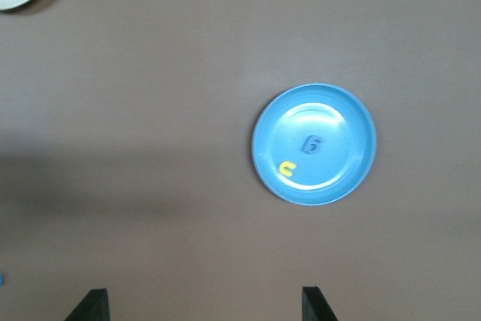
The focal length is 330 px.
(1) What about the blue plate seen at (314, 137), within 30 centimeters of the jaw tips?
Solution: No
